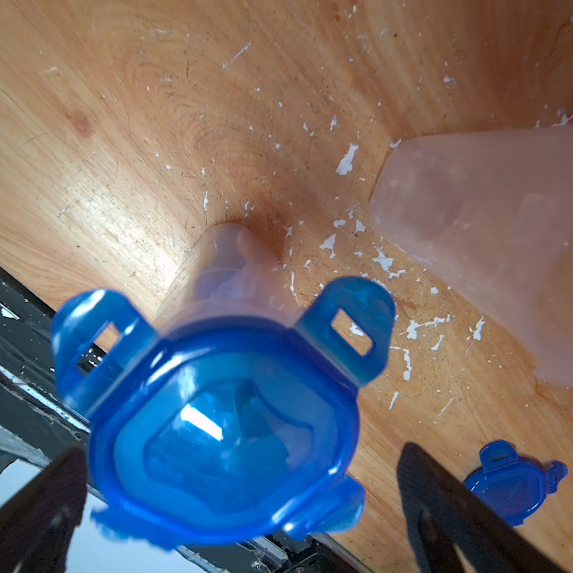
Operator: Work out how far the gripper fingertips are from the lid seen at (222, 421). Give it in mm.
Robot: Roughly 14 mm
